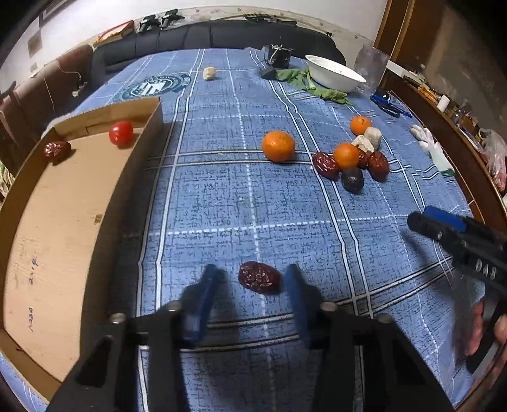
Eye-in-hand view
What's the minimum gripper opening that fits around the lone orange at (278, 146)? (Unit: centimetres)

about 3.2 cm

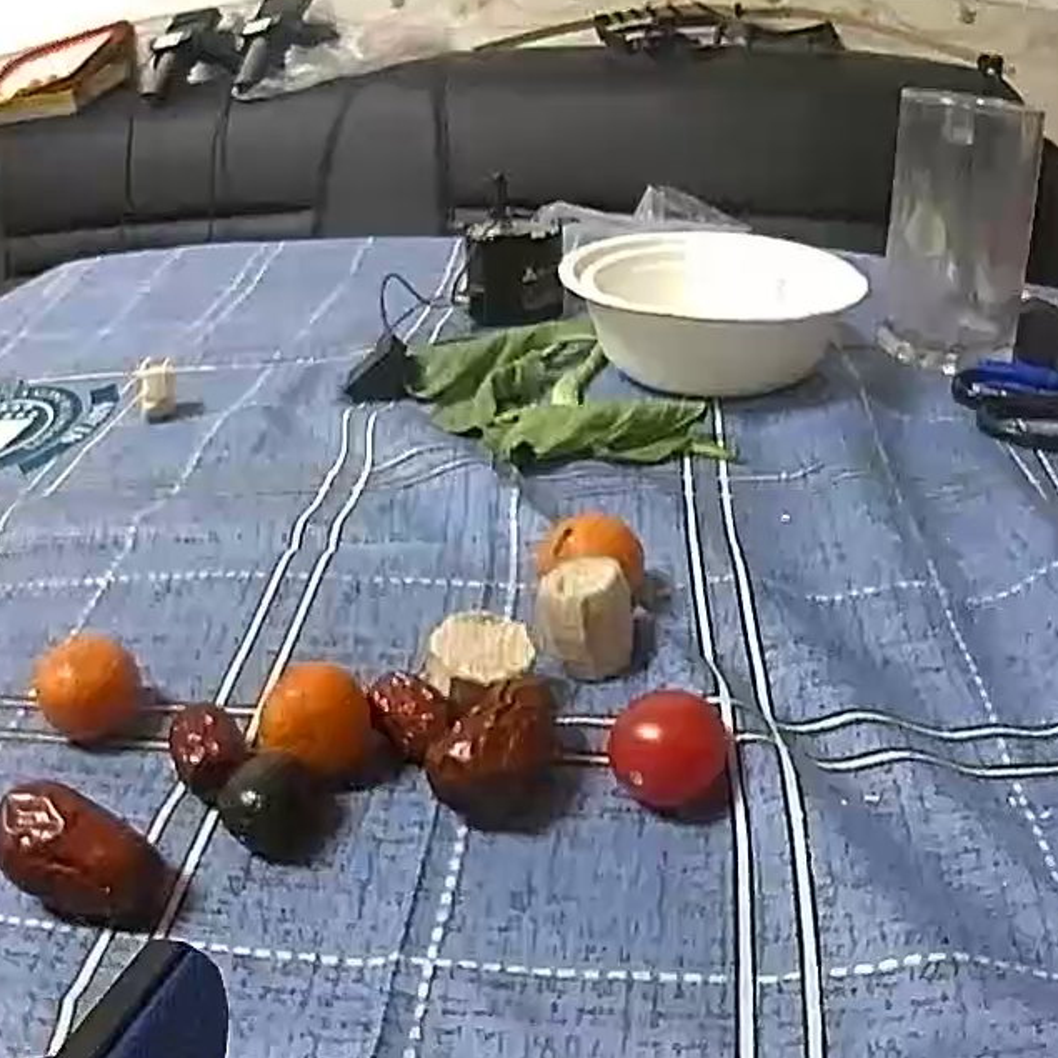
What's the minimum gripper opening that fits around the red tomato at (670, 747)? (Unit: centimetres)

about 2.9 cm

